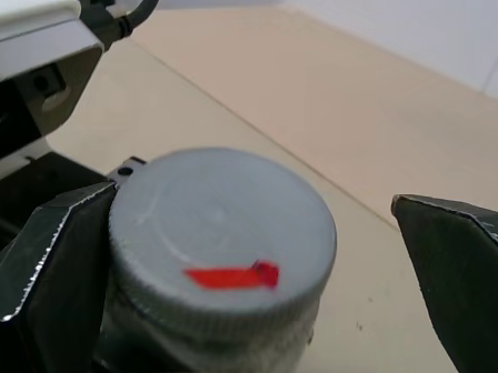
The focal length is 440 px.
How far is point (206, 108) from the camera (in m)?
0.435
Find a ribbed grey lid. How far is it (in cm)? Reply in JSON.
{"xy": [207, 208], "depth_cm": 8.9}
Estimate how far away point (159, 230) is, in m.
0.084
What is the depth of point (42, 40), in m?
0.105
